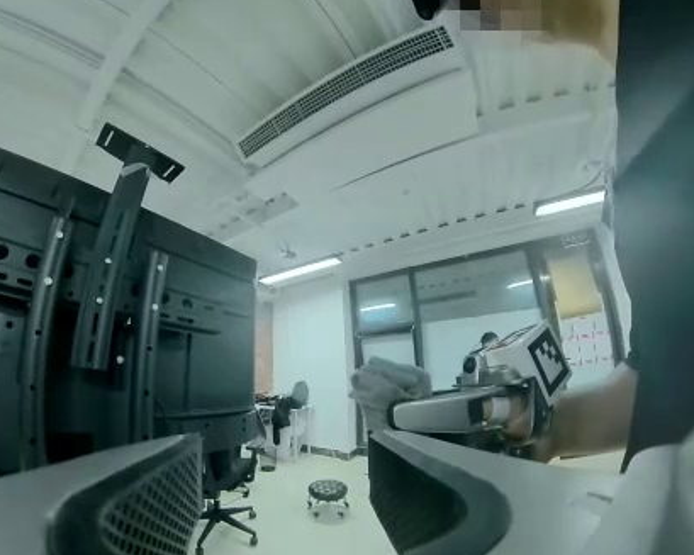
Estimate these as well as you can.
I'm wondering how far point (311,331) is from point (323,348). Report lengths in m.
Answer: 0.36 metres
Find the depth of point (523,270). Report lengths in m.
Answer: 3.36 metres
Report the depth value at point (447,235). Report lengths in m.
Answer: 3.48 metres
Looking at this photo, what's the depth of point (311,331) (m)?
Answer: 4.07 metres
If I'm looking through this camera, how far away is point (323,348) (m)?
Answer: 3.89 metres
